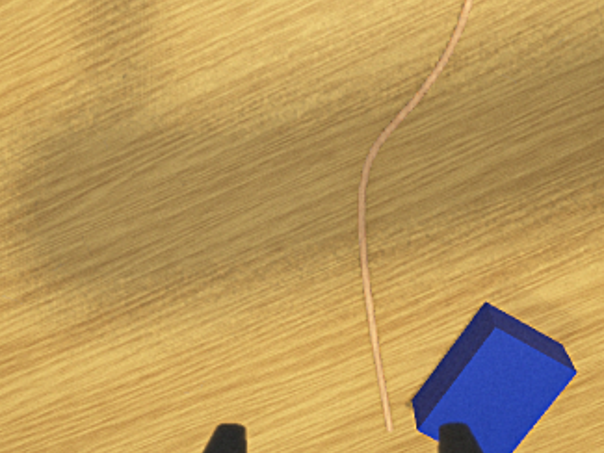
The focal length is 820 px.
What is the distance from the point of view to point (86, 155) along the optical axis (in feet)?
1.079

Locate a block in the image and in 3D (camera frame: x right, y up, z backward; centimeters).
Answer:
(495, 383), at (8.0, -6.5, -34.1)

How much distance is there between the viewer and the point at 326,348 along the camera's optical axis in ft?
1.185

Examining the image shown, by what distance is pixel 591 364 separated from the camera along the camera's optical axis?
362 millimetres

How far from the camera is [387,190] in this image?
332 mm

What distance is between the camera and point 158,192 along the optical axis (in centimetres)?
33.4

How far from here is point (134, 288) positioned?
35.2 centimetres

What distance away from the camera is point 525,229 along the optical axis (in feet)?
1.106

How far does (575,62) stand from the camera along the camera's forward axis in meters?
0.309
